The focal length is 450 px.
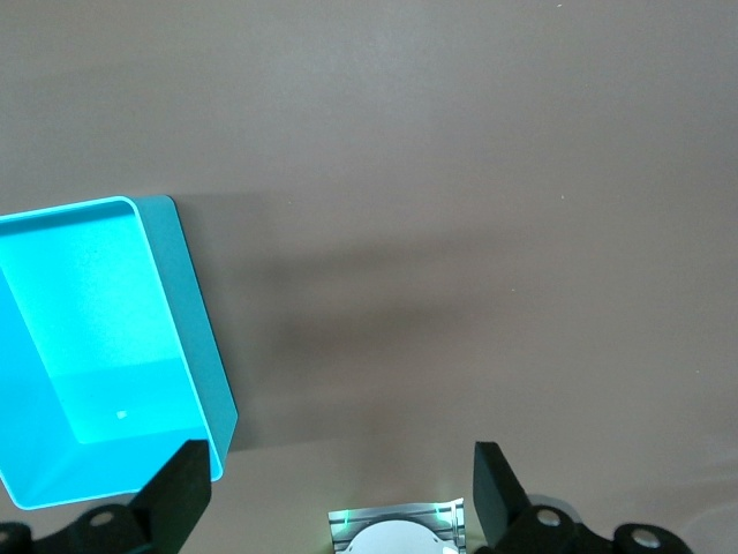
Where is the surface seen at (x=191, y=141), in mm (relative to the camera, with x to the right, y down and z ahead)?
(-197, -153, 484)

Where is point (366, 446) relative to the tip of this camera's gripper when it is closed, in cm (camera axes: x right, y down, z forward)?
(0.1, 16.2, 44.5)

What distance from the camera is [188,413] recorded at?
0.58 m

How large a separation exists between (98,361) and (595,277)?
62.6cm

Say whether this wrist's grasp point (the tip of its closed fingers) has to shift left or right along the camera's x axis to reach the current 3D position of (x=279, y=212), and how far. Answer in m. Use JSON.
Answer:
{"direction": "left", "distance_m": 0.096}

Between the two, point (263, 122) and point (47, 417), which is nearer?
point (263, 122)

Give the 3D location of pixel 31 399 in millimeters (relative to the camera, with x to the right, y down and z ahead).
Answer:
(-405, 140, 527)

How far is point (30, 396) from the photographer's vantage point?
526mm

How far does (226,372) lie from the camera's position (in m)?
0.57

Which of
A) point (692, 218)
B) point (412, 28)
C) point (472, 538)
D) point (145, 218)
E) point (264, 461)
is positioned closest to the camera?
point (145, 218)

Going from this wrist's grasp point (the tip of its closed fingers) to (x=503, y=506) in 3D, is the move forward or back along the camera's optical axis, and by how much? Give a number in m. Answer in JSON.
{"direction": "back", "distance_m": 0.049}

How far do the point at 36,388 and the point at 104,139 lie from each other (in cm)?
31.1

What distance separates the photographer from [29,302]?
1.749 feet

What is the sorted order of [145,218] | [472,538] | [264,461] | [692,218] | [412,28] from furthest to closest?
[472,538], [264,461], [692,218], [412,28], [145,218]

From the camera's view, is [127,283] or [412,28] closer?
[412,28]

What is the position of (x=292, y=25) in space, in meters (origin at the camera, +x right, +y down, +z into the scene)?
(-0.082, -0.261, 0.452)

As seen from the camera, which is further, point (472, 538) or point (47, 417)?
point (472, 538)

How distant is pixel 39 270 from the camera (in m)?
0.52

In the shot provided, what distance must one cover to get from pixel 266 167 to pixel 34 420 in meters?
0.41

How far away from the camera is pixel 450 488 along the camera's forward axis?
634 mm

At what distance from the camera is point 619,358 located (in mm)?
575

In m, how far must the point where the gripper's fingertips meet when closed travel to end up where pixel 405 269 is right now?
0.38

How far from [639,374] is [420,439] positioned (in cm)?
30.1

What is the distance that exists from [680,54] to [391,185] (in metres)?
0.33

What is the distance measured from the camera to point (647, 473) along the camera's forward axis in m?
0.63

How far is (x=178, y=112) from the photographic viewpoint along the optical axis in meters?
0.47

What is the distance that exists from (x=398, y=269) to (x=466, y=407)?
0.21 meters
